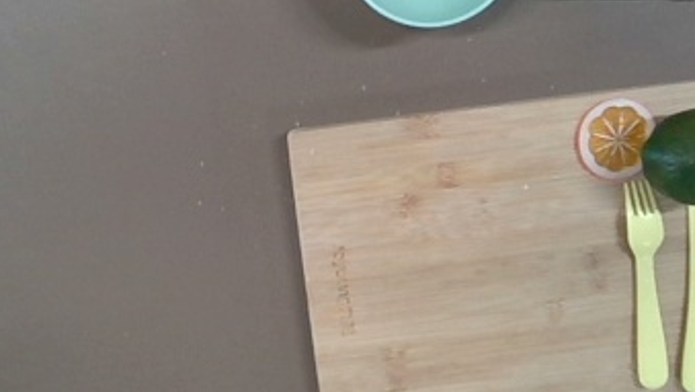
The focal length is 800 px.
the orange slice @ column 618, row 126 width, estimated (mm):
47
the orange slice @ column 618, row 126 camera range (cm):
56
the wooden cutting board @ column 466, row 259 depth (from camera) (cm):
58
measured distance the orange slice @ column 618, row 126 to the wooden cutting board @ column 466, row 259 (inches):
6
